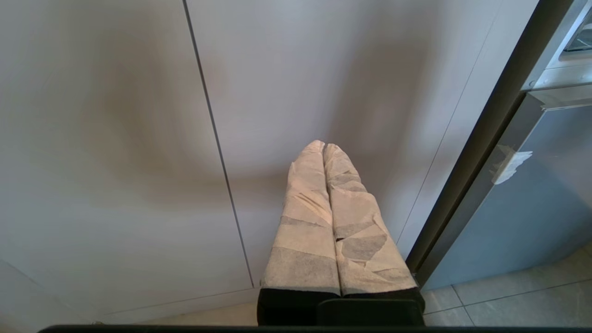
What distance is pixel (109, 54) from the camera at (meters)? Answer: 0.364 m
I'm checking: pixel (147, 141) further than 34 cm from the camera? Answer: yes
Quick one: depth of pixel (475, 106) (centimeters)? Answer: 56.1 cm
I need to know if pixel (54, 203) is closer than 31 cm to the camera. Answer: no
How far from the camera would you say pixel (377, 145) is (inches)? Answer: 22.7 in
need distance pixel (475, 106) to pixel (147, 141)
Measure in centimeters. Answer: 57.7 cm
